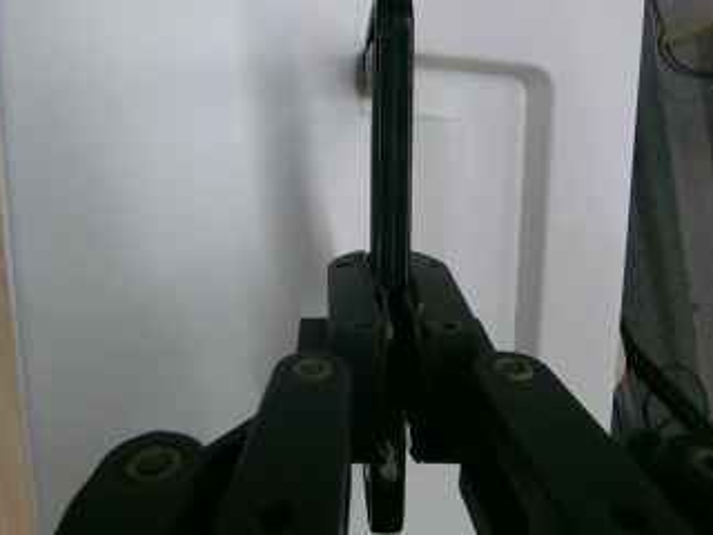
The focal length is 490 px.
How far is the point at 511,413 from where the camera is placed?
2.48 inches

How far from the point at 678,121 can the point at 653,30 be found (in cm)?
24.4

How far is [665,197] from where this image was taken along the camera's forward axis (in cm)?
129.2

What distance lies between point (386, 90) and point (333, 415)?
5.8 centimetres

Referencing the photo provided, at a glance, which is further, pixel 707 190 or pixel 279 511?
pixel 707 190

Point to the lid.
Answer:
[174, 224]

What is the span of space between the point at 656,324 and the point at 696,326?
0.532ft

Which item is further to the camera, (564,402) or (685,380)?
(685,380)

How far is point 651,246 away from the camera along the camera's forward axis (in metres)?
1.285

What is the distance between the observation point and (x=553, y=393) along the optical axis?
0.221 ft

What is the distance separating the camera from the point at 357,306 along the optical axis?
85 millimetres

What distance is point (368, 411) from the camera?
0.259 ft

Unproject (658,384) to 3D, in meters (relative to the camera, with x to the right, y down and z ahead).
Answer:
(0.737, 0.286, 1.194)

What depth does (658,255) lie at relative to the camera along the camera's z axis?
129.7 cm

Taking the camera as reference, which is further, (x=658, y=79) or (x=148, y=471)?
(x=658, y=79)

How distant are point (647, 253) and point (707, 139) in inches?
14.76

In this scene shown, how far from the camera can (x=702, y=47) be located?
1315 millimetres

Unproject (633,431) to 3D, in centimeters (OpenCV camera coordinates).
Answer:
(75.2, 44.5, 132.6)
